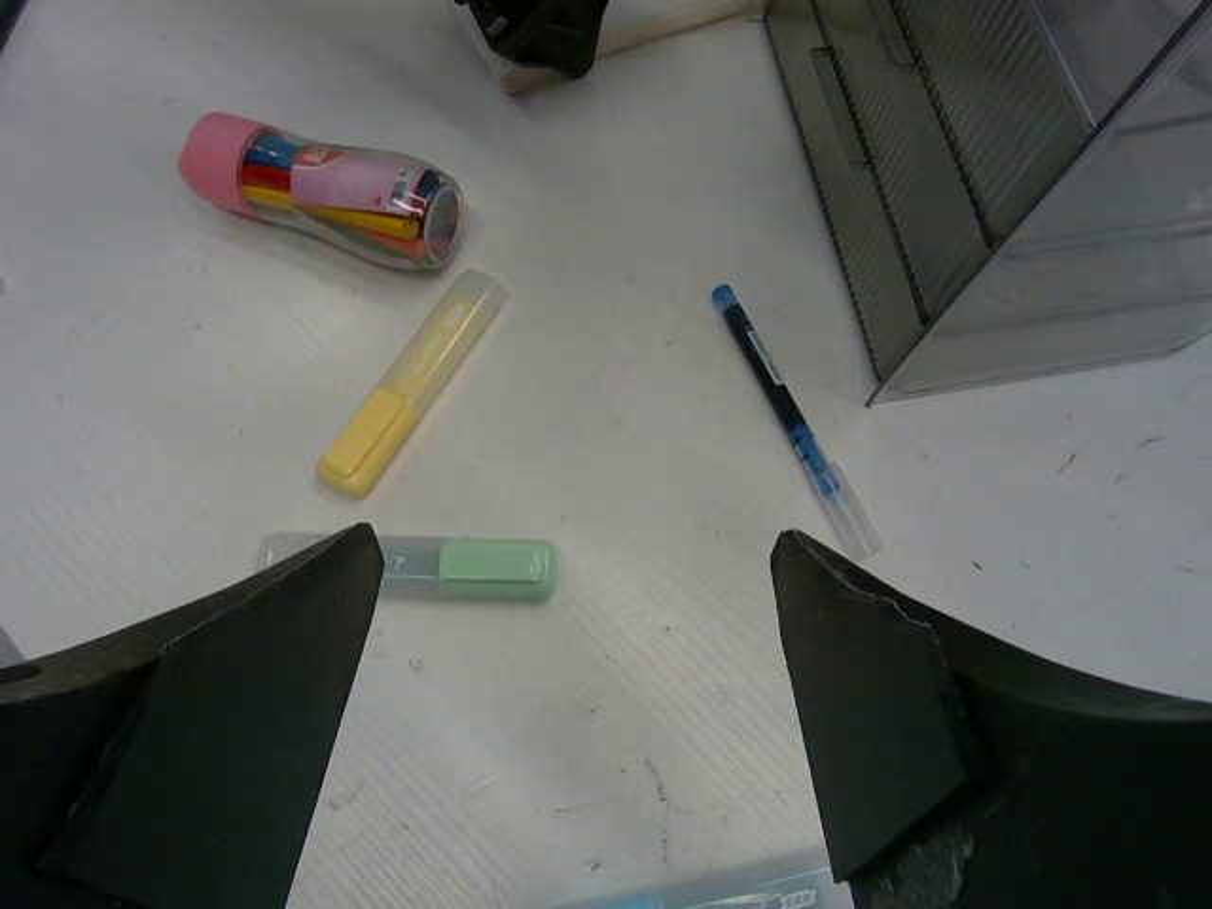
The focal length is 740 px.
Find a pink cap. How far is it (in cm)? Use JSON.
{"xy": [213, 156], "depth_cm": 33.3}
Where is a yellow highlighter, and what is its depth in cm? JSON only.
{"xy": [368, 444], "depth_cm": 30.6}
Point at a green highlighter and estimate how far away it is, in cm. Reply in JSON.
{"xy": [423, 567], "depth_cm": 29.9}
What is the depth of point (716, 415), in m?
0.33
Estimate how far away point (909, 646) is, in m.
0.09
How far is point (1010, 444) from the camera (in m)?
0.33
